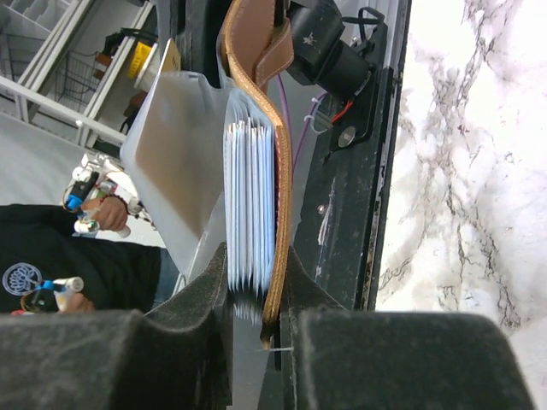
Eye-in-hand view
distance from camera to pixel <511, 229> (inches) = 9.2
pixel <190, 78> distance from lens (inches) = 5.0
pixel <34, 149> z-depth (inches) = 86.0
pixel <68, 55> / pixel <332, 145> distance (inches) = 84.6
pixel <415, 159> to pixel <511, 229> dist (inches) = 4.8
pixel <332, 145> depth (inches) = 18.3
